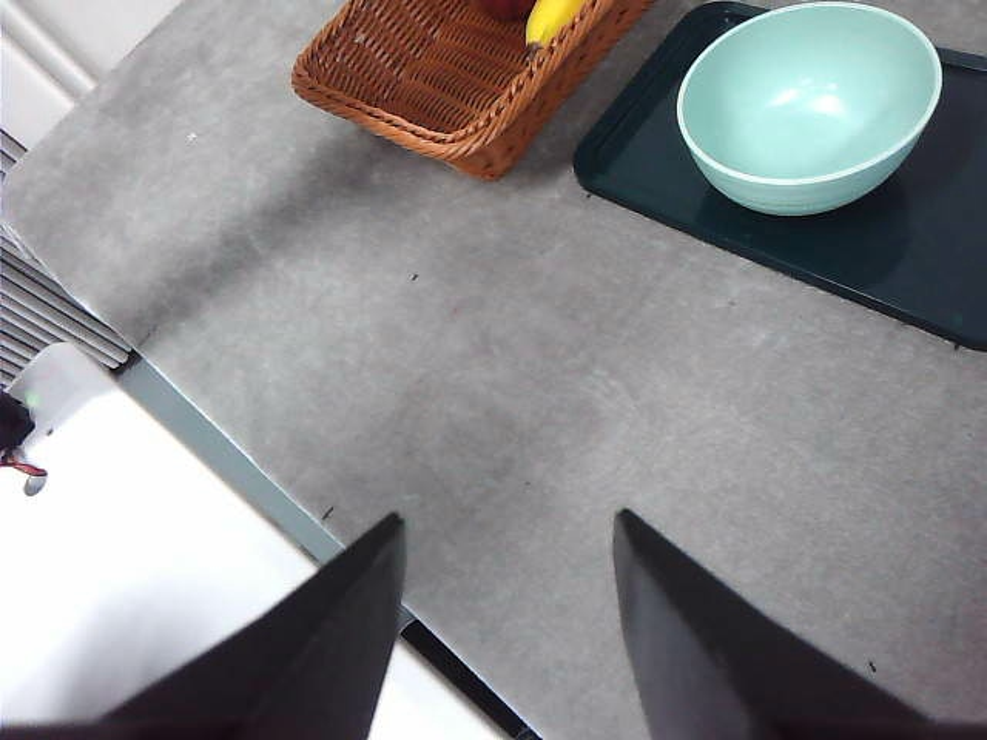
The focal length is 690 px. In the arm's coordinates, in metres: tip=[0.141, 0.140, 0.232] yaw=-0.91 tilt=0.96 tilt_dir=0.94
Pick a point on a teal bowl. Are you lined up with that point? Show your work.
Teal bowl: pixel (807, 104)
Spot straight below the gripper: (688, 683)
Error right in the picture ≈ 0.106 m
Error up in the picture ≈ 0.291 m
Picture right, in the arm's axes = (cos(yaw), sin(yaw)) = (cos(-0.91), sin(-0.91)) = (0.614, -0.790)
Picture up, in the arm's axes = (-sin(yaw), cos(yaw)) = (0.790, 0.614)
Move = error right × picture right + error up × picture up = 0.106 × (0.614, -0.790) + 0.291 × (0.790, 0.614) = (0.295, 0.095) m
Goal = tip + move = (0.141, 0.140) + (0.295, 0.095) = (0.436, 0.235) m
Length of the move = √(0.295² + 0.095²) = 0.310 m
Lined up (within 0.02 m)? 0.310 ≥ 0.02, so no
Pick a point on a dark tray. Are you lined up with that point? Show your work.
Dark tray: pixel (902, 250)
Spot straight below the gripper: (688, 683)
Error right in the picture ≈ 0.129 m
Error up in the picture ≈ 0.191 m
Picture right, in the arm's axes = (cos(yaw), sin(yaw)) = (cos(-0.91), sin(-0.91)) = (0.614, -0.790)
Picture up, in the arm's axes = (-sin(yaw), cos(yaw)) = (0.790, 0.614)
Move = error right × picture right + error up × picture up = 0.129 × (0.614, -0.790) + 0.191 × (0.790, 0.614) = (0.230, 0.015) m
Goal = tip + move = (0.141, 0.140) + (0.230, 0.015) = (0.371, 0.155) m
Length of the move = √(0.230² + 0.015²) = 0.230 m
Lined up (within 0.02 m)? 0.230 ≥ 0.02, so no
